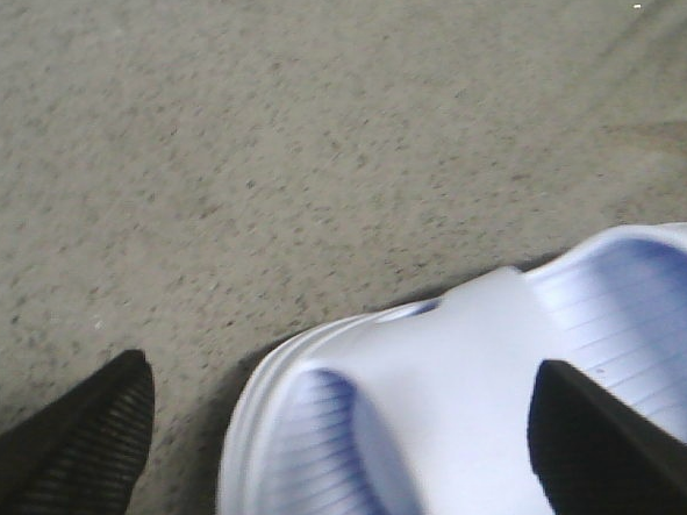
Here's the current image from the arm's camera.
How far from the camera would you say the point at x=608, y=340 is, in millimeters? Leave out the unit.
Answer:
232
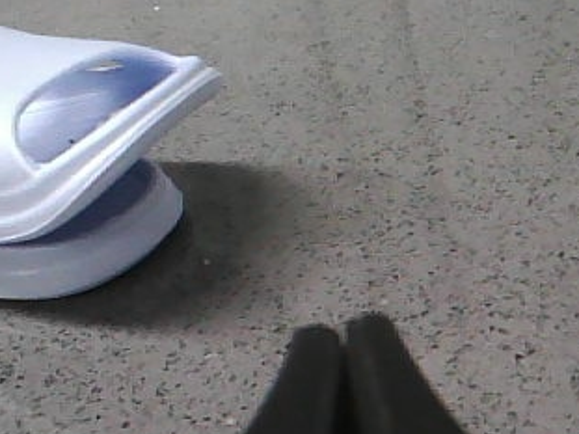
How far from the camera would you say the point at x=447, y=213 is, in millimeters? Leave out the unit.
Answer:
343
